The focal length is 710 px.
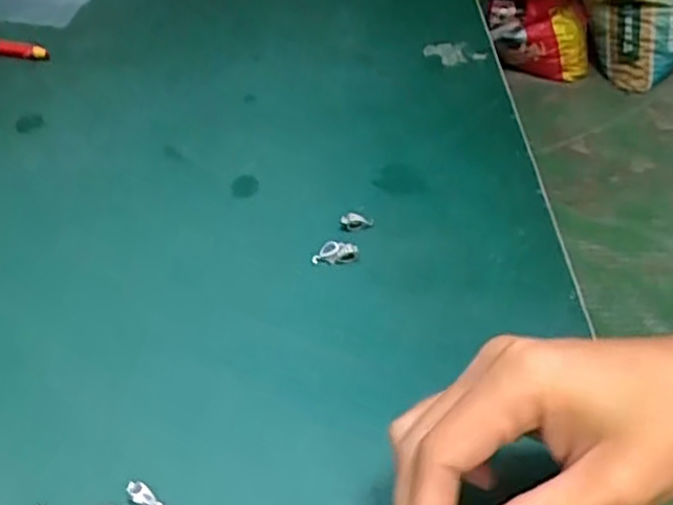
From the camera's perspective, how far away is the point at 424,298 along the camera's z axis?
36.8cm

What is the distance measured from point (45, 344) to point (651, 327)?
1202 mm

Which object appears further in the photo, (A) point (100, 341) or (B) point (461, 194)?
(B) point (461, 194)

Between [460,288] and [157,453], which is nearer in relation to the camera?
[157,453]

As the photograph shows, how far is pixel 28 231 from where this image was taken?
1.374 ft

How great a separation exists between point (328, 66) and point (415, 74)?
2.72 inches

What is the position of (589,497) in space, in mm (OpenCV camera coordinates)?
(75, 73, 210)

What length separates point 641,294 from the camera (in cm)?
132.4

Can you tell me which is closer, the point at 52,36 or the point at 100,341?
the point at 100,341

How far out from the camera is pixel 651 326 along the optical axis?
1.303m

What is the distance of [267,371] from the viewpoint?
0.339 m

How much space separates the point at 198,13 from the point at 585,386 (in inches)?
19.76

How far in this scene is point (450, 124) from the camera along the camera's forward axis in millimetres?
477

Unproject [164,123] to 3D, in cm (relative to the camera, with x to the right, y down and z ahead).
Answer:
(-12.1, -9.1, 49.7)

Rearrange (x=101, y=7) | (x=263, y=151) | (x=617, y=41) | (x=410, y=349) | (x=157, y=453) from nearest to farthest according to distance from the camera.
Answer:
(x=157, y=453), (x=410, y=349), (x=263, y=151), (x=101, y=7), (x=617, y=41)

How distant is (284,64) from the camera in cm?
54.5

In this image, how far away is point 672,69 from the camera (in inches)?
74.34

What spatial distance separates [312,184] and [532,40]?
5.631ft

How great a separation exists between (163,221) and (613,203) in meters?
1.304

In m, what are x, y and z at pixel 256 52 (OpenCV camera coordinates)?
(-0.063, -0.157, 0.554)

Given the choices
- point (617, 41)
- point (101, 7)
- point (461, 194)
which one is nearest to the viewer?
point (461, 194)

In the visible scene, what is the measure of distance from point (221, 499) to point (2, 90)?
372 millimetres

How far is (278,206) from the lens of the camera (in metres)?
0.420
